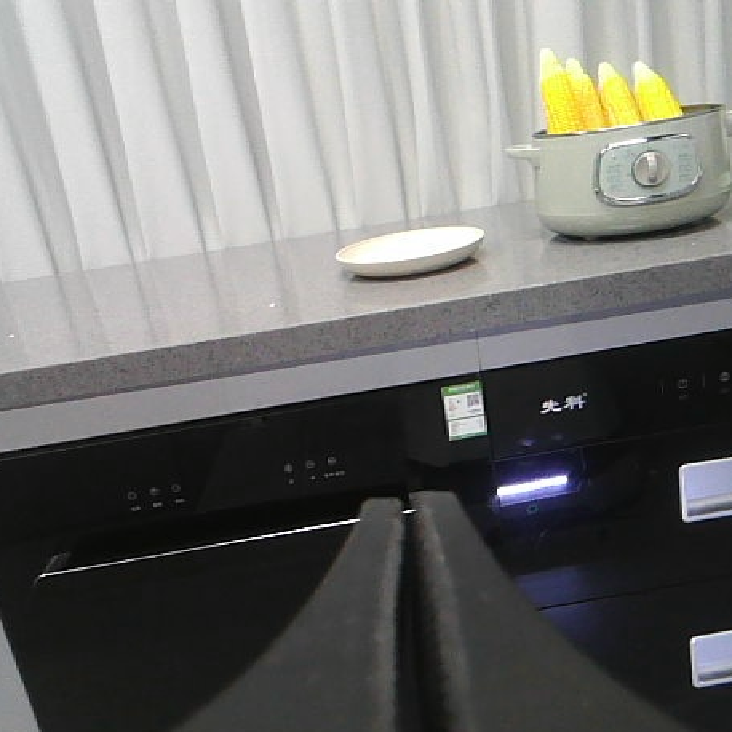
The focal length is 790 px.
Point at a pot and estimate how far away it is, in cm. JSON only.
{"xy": [649, 176], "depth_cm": 91.7}
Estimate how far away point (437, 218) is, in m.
1.418
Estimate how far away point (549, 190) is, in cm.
101.1
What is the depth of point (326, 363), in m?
0.865
